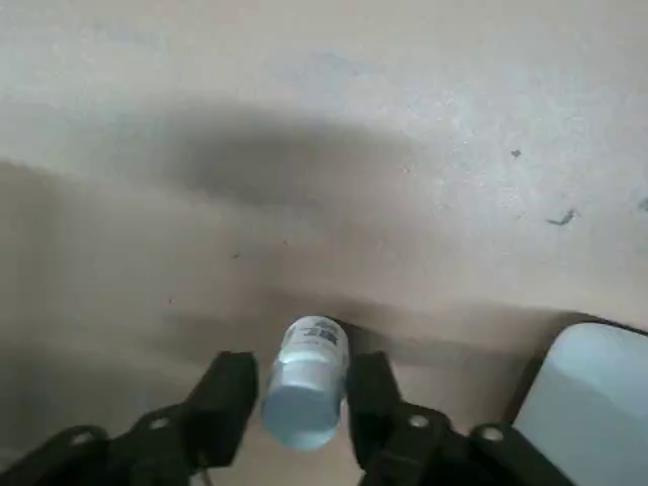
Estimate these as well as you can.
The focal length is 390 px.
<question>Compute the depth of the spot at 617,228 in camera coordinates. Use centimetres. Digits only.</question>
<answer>17</answer>
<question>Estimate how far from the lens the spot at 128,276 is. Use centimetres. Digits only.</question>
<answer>20</answer>
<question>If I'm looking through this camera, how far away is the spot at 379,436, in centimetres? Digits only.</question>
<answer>11</answer>
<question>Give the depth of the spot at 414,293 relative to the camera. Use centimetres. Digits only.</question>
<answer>19</answer>
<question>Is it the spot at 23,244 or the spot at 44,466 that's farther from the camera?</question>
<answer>spot at 23,244</answer>
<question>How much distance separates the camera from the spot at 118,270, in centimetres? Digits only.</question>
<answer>20</answer>
